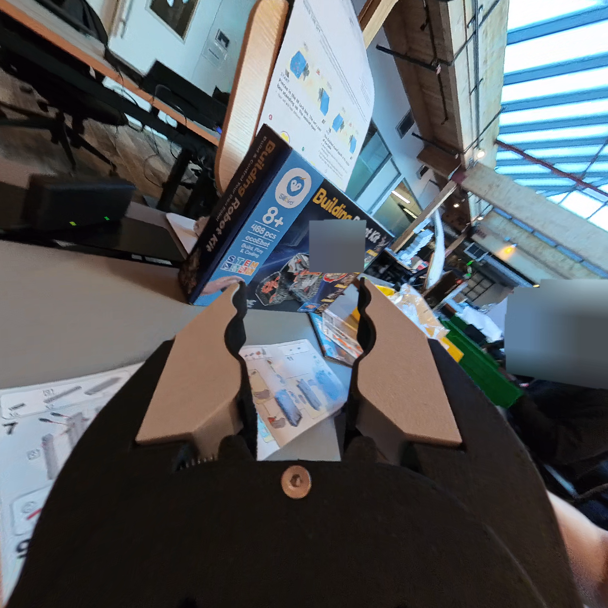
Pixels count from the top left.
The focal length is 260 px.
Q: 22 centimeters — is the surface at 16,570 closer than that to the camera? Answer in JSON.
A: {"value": true}
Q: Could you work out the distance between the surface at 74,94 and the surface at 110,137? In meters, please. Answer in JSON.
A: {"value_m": 1.405}
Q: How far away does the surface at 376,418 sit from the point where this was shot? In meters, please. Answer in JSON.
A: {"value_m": 0.067}
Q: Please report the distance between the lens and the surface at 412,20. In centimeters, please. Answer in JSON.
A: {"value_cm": 367.5}
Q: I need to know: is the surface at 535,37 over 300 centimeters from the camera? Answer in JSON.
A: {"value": true}
